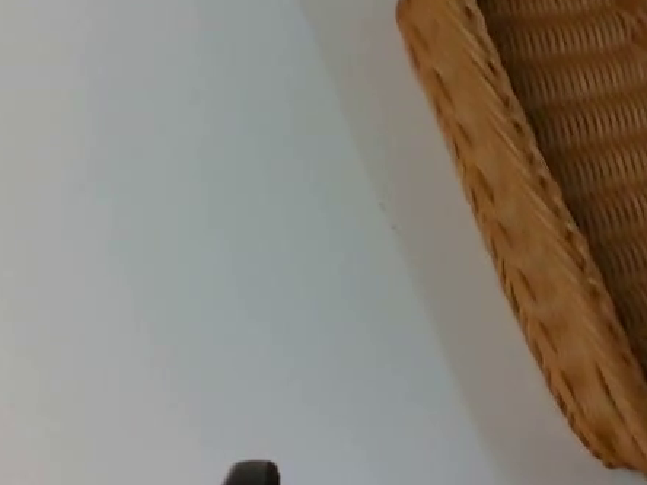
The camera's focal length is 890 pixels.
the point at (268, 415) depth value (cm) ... 33.9
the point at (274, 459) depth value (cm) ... 33.3
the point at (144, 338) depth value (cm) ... 33.2
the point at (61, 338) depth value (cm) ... 31.9
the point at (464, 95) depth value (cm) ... 39.2
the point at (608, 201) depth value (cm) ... 45.1
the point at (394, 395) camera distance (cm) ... 36.6
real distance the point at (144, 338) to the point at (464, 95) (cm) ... 17.3
